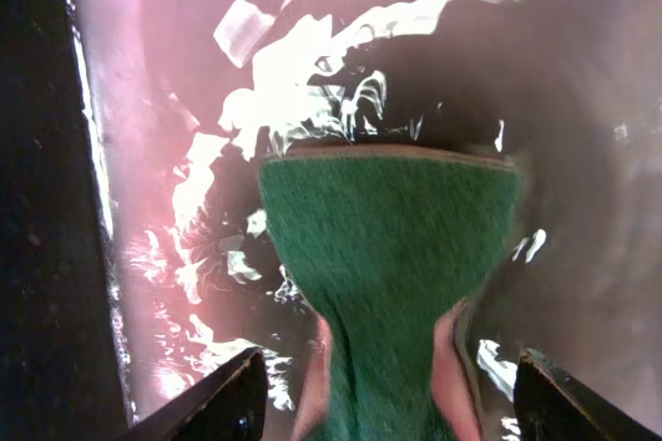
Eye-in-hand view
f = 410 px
From the hand camera's perspective, the sponge at pixel (387, 249) is offset from the gripper centerline by 0.029 m up.
In the pointing direction, the distance still to close between the jaws and the sponge at pixel (387, 249) is 0.005 m.
